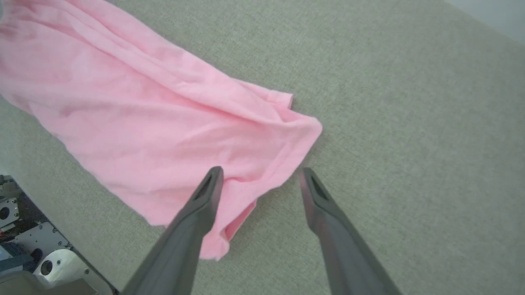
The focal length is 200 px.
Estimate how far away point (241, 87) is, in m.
0.177
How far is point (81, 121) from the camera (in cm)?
18.2
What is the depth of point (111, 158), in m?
0.176
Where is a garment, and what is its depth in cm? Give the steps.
Position in the image: (154, 119)
Opposite edges: (91, 173), (176, 45)
Apparent span = √((176 − 91)² + (173 − 45)²) = 154 px
Real span ≈ 14.0 cm
Distance = focal length × real span / apparent span = 200 × 14.0 / 154 = 18.2 cm
